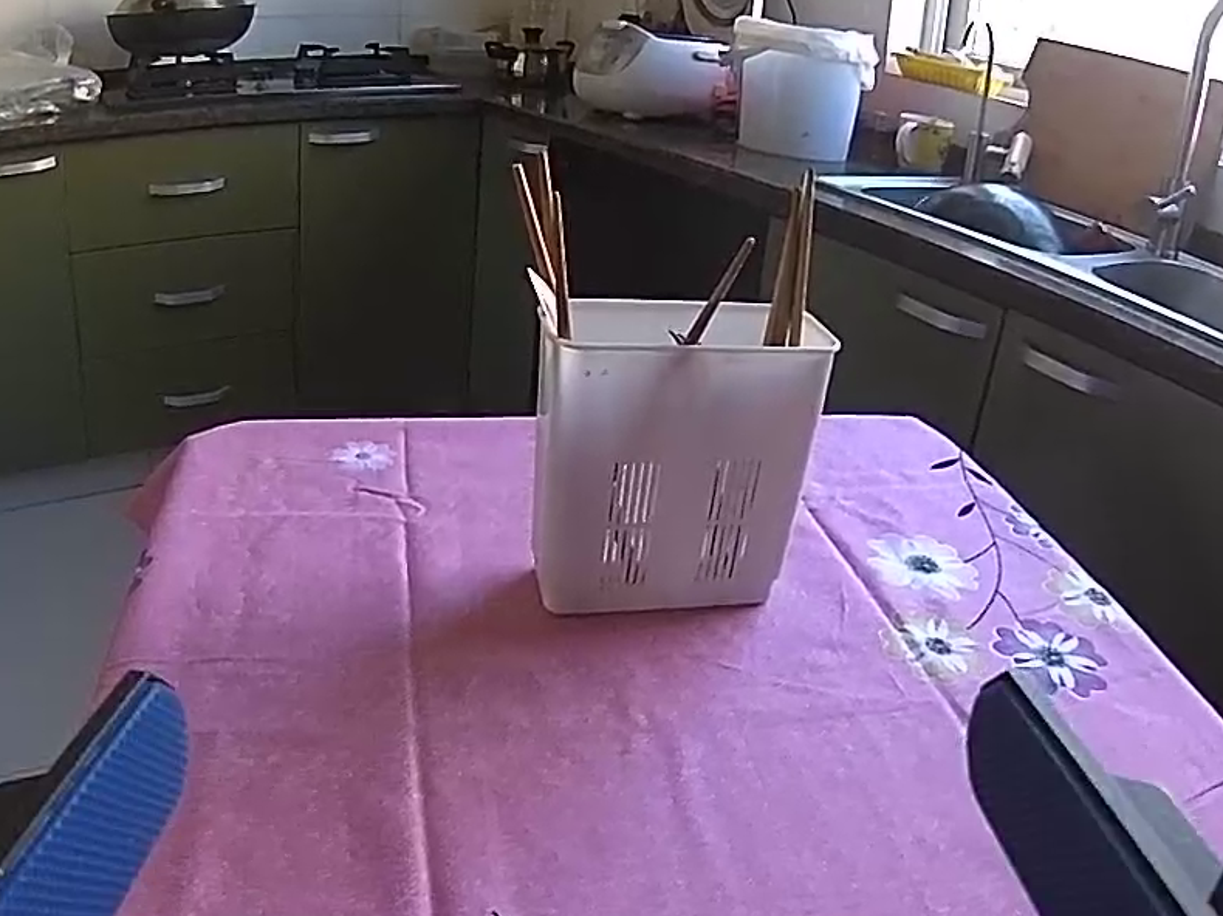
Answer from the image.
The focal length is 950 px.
Prompt: Edge to edge, how wide is the white slotted utensil holder, in centimeters? Spell it out.
Response: fourteen centimetres

Prompt: What's farther from the viewpoint: the white slotted utensil holder or the pink flowered cloth?
Response: the white slotted utensil holder

Prompt: What distance is there between the white slotted utensil holder at (681, 464) and the pink flowered cloth at (585, 878), in centimeters? Spell it out.
Response: twenty-one centimetres

